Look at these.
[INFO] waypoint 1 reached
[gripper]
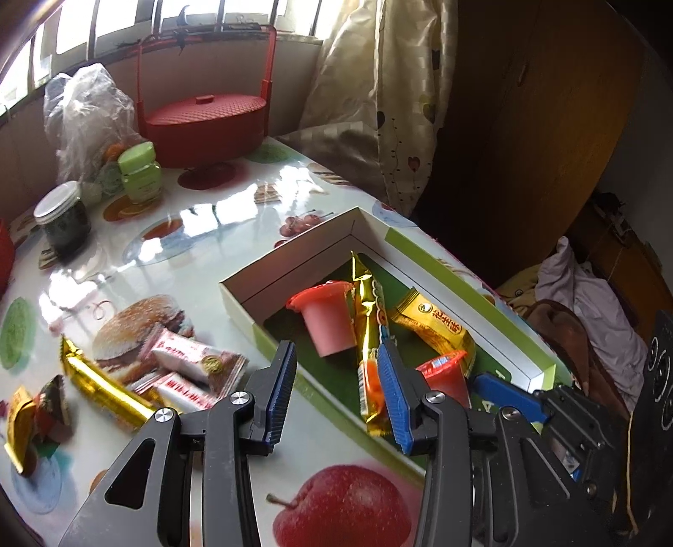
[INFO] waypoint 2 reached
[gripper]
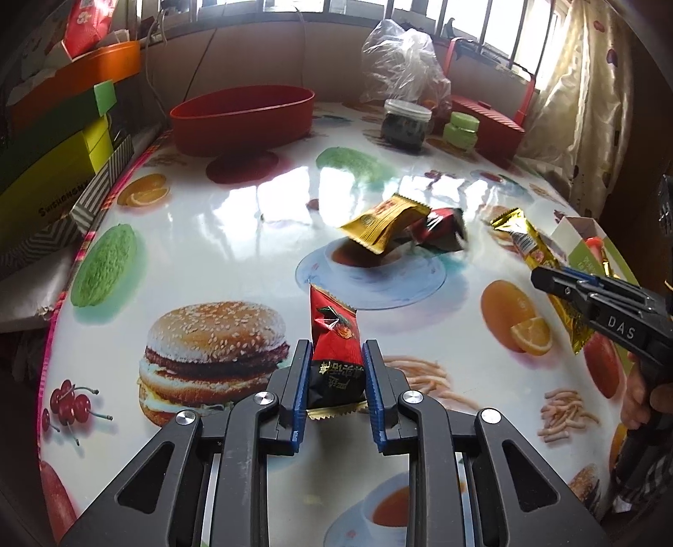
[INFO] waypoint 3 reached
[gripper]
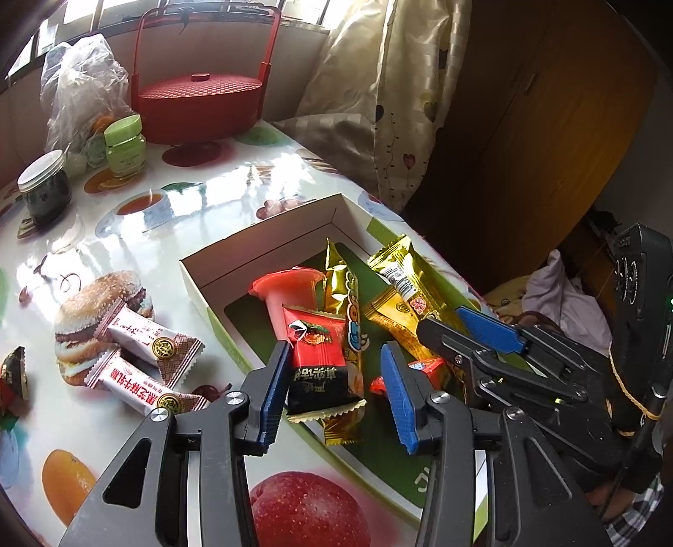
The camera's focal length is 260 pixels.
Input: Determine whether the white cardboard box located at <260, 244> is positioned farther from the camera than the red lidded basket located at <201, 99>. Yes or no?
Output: No
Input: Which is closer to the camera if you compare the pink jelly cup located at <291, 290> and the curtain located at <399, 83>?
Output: pink jelly cup
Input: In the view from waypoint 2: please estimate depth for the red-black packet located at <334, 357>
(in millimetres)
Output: 102
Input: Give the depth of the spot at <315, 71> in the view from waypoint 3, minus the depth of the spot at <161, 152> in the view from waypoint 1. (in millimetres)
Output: 244
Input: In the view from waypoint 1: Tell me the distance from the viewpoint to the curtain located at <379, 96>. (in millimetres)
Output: 501
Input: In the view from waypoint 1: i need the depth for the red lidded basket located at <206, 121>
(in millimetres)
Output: 277
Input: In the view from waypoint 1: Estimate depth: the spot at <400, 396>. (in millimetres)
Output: 80
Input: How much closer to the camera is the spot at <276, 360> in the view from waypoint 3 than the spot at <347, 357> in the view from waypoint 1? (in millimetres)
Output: 76
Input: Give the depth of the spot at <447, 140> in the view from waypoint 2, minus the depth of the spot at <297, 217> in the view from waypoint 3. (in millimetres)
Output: 176
